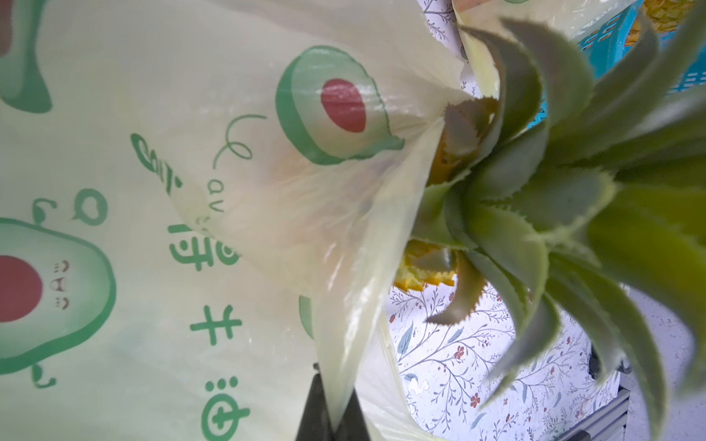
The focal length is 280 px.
Question: The spot at pixel column 73, row 170 and the spot at pixel column 509, row 414: which one is nearer to the camera?
Answer: The nearer one is the spot at pixel column 73, row 170.

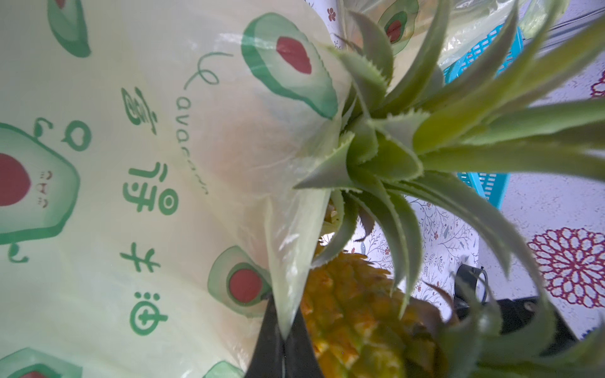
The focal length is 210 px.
Question: The spot at pixel column 48, row 138 and the spot at pixel column 506, row 194: which one is nearer to the camera?
Answer: The nearer one is the spot at pixel column 48, row 138.

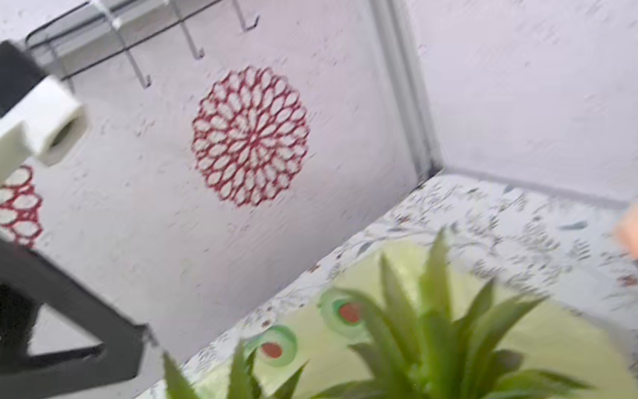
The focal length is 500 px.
Question: The spot at pixel column 401, row 110 and the spot at pixel column 520, row 25: which one is nearer to the camera?
Answer: The nearer one is the spot at pixel column 520, row 25.

